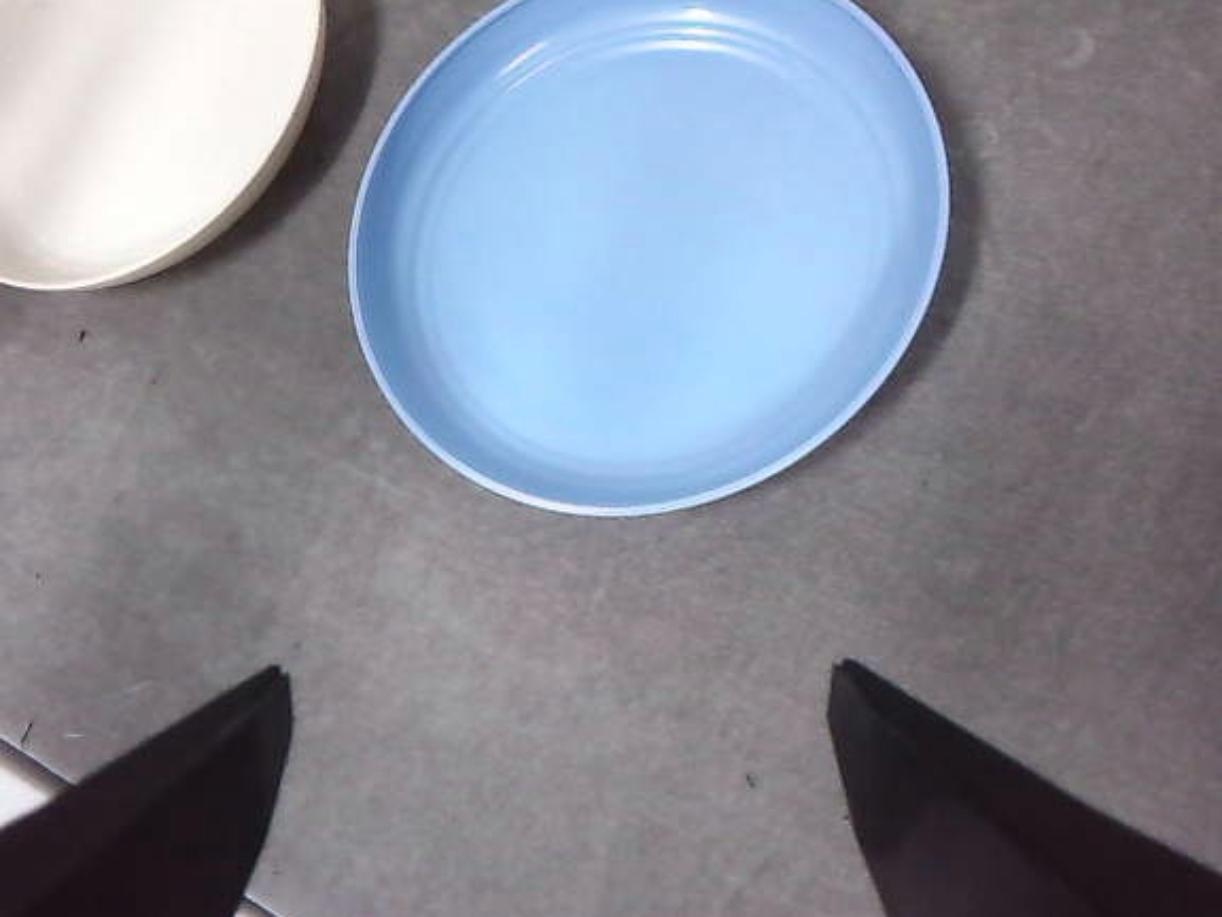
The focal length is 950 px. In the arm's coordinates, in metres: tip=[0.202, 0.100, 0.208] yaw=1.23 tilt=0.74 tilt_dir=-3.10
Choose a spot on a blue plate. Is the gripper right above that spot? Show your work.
Blue plate: at (650, 234)
Where the gripper would land: (751, 742)
Offset right in the image ≈ -0.025 m
Offset up in the image ≈ 0.172 m
Image right, in the arm's axes = (cos(yaw), sin(yaw)) = (cos(1.23), sin(1.23)) = (0.334, 0.942)
Image up, in the arm's axes = (-sin(yaw), cos(yaw)) = (-0.942, 0.334)
Move = offset right × image right + offset up × image up = -0.025 × (0.334, 0.942) + 0.172 × (-0.942, 0.334) = (-0.170, 0.034) m
Goal = tip + move = (0.202, 0.100) + (-0.170, 0.034) = (0.032, 0.134) m
Length of the move = √((-0.170)² + 0.034²) = 0.173 m
Lined up (within 0.02 m)? 0.173 ≥ 0.02, so no
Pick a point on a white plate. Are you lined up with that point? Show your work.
White plate: at (107, 107)
Where the gripper would land: (751, 742)
Offset right in the image ≈ -0.262 m
Offset up in the image ≈ 0.265 m
Image right, in the arm's axes = (cos(yaw), sin(yaw)) = (cos(1.23), sin(1.23)) = (0.334, 0.942)
Image up, in the arm's axes = (-sin(yaw), cos(yaw)) = (-0.942, 0.334)
Move = offset right × image right + offset up × image up = -0.262 × (0.334, 0.942) + 0.265 × (-0.942, 0.334) = (-0.337, -0.158) m
Goal = tip + move = (0.202, 0.100) + (-0.337, -0.158) = (-0.135, -0.058) m
Length of the move = √((-0.337)² + (-0.158)²) = 0.372 m
Lined up (within 0.02 m)? 0.372 ≥ 0.02, so no
